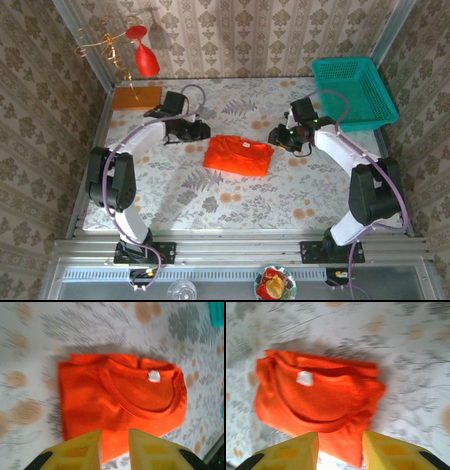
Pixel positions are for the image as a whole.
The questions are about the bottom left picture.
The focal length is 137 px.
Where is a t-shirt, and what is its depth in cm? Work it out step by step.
Position in the image: (118, 399)
Endpoints: (122, 354), (122, 454)
Size in pixels = 454 - 354 = 100 px
True size ≈ 14.2 cm
Distance from the camera = focal length * true size / size in pixels = 137 * 14.2 / 100 = 19.5 cm
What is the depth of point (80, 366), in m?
0.17
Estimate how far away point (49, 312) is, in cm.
16.8
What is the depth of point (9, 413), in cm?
14.9
